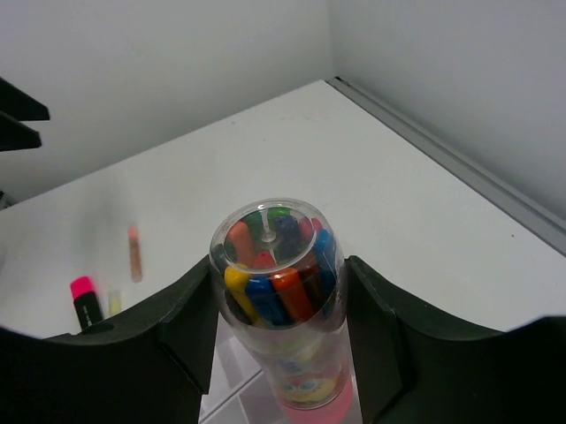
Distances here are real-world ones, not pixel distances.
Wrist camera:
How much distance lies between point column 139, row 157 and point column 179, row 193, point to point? 16.8 centimeters.
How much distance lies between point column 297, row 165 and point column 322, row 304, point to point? 46.2 centimeters.
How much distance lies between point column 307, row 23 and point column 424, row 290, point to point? 64.5 centimeters.
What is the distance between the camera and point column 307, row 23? 76.2 centimeters.
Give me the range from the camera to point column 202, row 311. 11.3 centimeters.
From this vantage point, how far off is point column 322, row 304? 11.7 centimeters.
